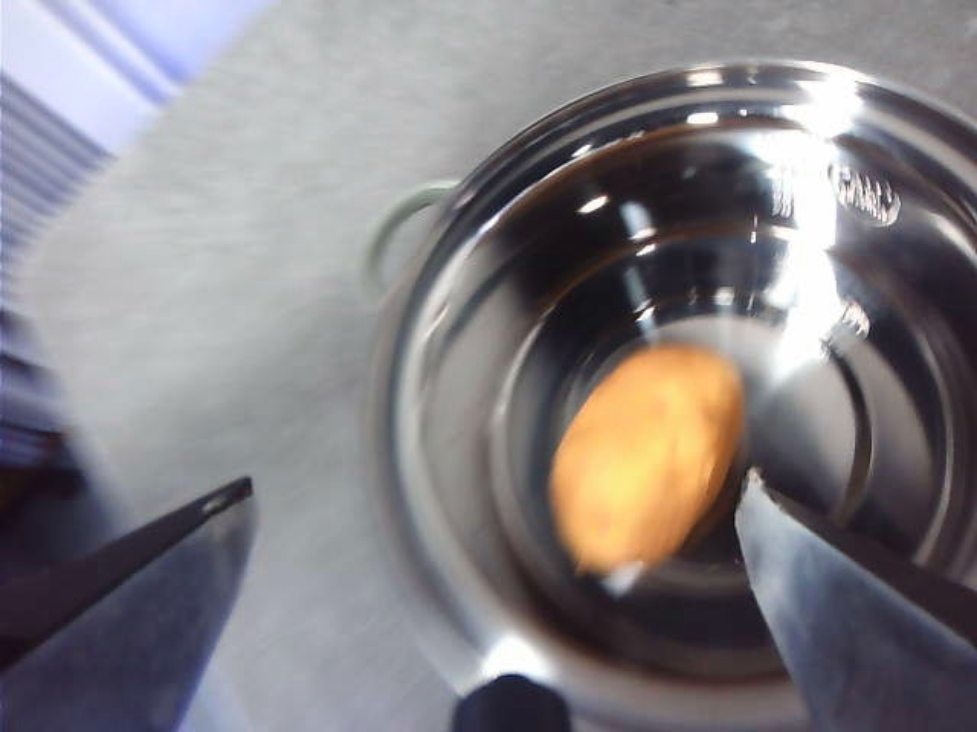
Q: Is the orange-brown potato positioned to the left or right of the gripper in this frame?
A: Right
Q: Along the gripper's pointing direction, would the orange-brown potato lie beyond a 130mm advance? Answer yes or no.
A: No
